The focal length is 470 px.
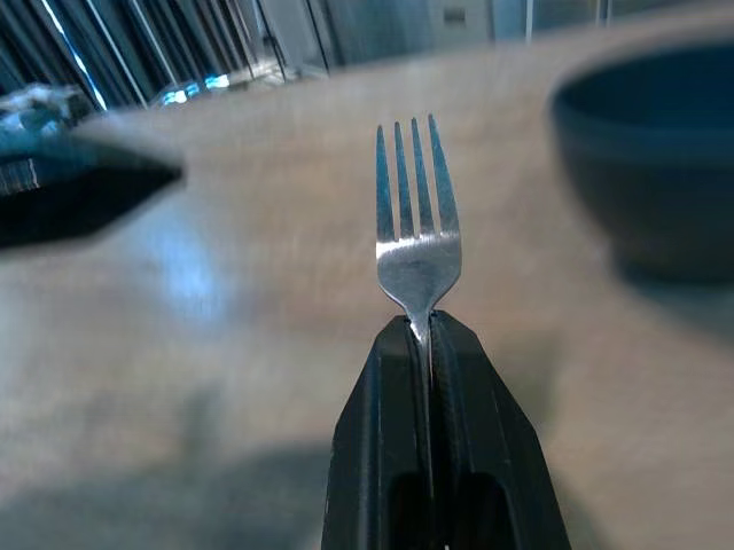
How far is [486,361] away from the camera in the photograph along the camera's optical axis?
0.271ft

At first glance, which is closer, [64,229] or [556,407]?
[64,229]

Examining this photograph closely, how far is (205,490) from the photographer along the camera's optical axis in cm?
14.8

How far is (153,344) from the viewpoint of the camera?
22.3cm

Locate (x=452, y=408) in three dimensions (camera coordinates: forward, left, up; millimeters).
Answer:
(73, -13, -22)

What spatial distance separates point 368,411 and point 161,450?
12.6 centimetres

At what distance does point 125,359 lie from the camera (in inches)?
8.62

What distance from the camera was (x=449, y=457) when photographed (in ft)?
0.23

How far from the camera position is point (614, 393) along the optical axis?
13.6 cm

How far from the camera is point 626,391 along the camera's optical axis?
0.14m

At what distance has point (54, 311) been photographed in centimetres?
28.0

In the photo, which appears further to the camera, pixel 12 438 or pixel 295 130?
pixel 295 130

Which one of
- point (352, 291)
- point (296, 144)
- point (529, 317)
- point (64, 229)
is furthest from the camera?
point (296, 144)

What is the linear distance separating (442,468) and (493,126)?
29.0 cm

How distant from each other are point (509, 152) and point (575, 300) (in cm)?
13.7

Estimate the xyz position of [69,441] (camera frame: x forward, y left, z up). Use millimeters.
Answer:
(184, 120, -69)

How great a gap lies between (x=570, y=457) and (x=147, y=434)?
0.488 ft

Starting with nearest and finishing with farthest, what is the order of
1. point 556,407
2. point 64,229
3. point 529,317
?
point 64,229, point 556,407, point 529,317

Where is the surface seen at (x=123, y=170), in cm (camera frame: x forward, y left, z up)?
(11.0, 5.8, 2.4)

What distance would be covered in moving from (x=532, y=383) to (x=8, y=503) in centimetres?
19.1

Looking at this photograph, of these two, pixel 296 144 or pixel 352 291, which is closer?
pixel 352 291

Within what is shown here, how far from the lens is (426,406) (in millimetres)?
78

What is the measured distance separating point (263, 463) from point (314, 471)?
0.063 feet
